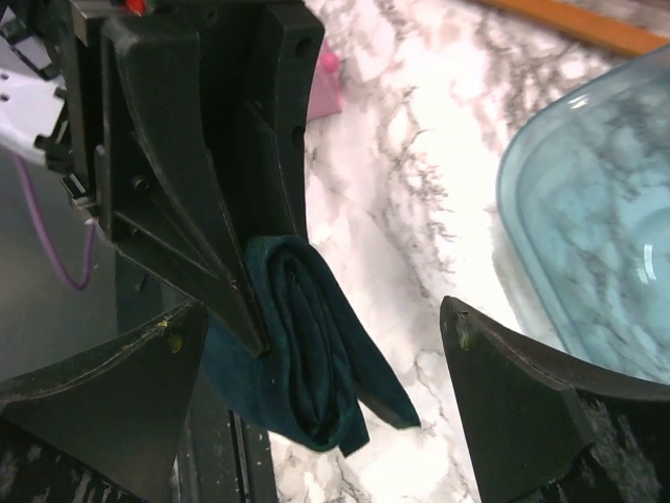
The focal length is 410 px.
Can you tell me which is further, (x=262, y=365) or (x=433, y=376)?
(x=433, y=376)

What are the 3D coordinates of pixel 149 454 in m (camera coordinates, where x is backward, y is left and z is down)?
(-0.102, 0.047, 0.050)

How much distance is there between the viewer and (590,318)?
1.037 ft

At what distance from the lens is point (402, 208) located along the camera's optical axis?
0.39m

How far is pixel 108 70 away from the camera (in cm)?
10.9

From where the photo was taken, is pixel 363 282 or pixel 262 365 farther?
pixel 363 282

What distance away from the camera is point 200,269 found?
161mm

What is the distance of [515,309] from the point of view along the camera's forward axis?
1.100 ft

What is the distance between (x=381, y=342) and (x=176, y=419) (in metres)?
0.26

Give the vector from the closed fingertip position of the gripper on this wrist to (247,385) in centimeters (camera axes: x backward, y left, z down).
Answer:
(-2.5, 3.2, 3.6)

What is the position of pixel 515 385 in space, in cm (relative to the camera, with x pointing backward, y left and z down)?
(-8.7, -3.8, 2.8)

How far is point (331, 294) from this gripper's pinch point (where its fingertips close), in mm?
14

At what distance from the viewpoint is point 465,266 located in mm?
357

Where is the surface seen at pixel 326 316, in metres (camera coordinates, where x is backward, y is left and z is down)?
(-0.164, 0.005, 0.025)

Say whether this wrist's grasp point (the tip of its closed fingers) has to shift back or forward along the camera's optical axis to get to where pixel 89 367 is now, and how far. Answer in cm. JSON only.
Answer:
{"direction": "back", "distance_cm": 6.3}

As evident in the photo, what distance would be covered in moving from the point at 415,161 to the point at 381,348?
180mm

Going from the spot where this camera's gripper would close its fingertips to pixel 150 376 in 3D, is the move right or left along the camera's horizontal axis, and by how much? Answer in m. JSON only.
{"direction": "left", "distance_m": 0.042}

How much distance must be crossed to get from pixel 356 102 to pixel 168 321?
0.37 metres

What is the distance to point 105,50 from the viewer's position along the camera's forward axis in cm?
10.5

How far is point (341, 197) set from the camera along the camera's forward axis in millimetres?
413

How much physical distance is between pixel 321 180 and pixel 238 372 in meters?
0.28

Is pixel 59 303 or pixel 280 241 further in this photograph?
pixel 59 303

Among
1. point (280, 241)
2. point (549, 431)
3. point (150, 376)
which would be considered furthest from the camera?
point (280, 241)

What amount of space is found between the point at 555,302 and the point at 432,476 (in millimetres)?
171

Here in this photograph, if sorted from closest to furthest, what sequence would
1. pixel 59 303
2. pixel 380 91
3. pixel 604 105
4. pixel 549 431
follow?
pixel 549 431 → pixel 604 105 → pixel 380 91 → pixel 59 303

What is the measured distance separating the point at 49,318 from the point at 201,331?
0.47m

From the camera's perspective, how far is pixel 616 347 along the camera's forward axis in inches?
12.05
